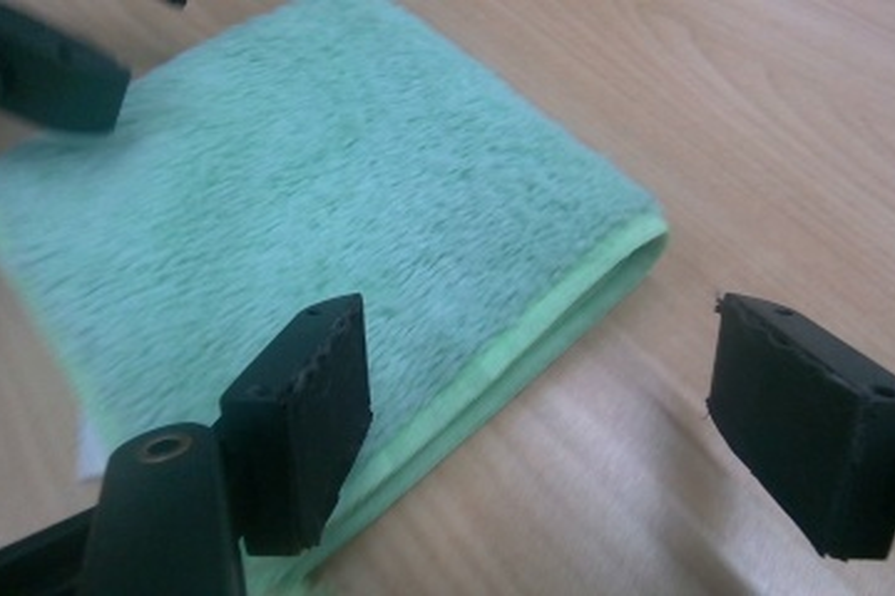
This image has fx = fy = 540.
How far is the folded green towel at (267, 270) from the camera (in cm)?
13.4
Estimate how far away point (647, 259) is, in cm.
12.5
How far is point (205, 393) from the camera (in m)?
0.097
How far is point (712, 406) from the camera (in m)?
0.110
